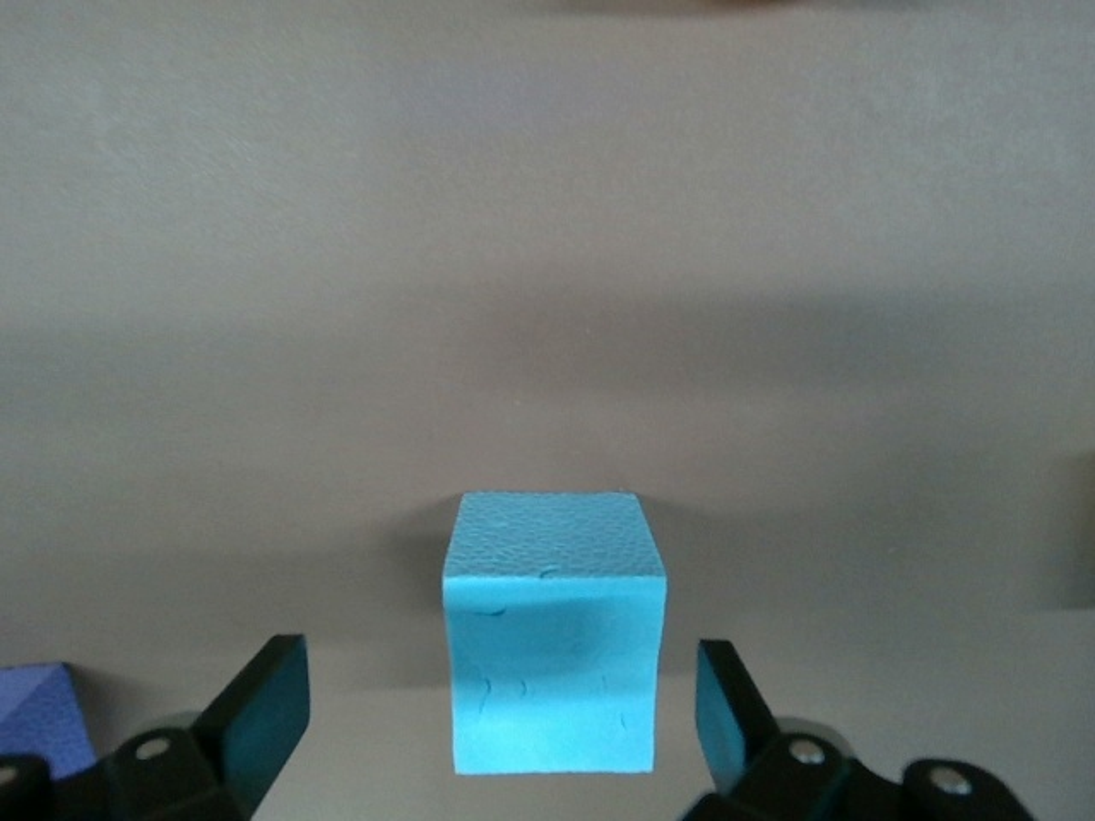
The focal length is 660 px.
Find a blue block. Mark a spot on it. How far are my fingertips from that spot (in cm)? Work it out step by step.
Where the fingertips would meet: at (508, 654), depth ≈ 16.4 cm
Blue block: at (553, 573), depth ≈ 17.6 cm
Forward = object depth - fingertip depth = 17.6 - 16.4 = 1.2 cm
Right of the fingertips ≈ 1.1 cm
Down from the fingertips ≈ -1.7 cm
Total distance = √(forward² + right² + down²) = √(1.2² + 1.1² + (-1.7)²) = 2.4 cm
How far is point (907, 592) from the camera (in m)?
0.243
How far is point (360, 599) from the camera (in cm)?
23.5
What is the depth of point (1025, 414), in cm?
22.6
